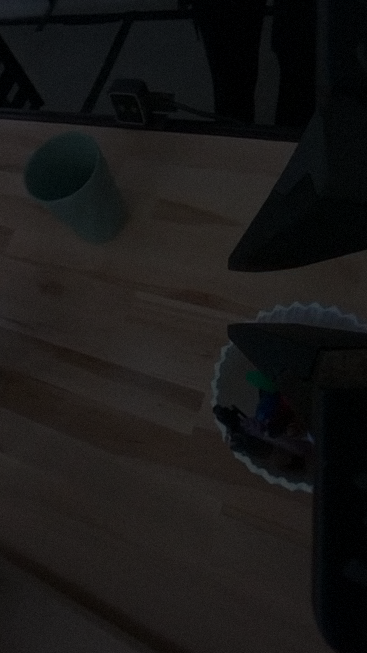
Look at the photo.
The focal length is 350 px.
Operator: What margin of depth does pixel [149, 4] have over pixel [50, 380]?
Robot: 1.548 meters
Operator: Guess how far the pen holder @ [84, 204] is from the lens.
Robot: 0.368 meters
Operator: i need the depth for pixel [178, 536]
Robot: 0.324 meters
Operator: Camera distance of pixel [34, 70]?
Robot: 2.003 meters
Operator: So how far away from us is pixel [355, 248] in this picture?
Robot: 0.081 meters
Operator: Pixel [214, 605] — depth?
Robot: 0.301 meters
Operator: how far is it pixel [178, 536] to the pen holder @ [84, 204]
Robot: 0.338 meters
